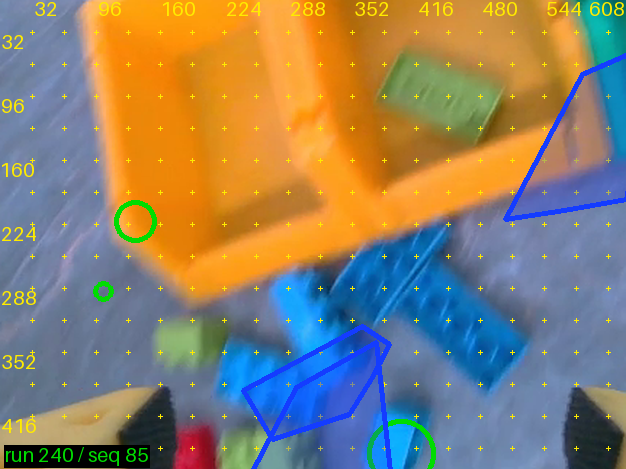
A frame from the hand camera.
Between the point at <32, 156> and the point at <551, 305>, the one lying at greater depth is the point at <32, 156>.
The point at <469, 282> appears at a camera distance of 0.300 m.
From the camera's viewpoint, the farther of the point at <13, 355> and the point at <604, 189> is the point at <13, 355>.
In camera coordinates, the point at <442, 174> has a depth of 0.263 m.
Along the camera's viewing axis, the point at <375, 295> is 0.300 m out.
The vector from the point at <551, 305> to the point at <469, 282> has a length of 0.043 m.
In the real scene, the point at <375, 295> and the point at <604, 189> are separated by 0.129 m, point to point.
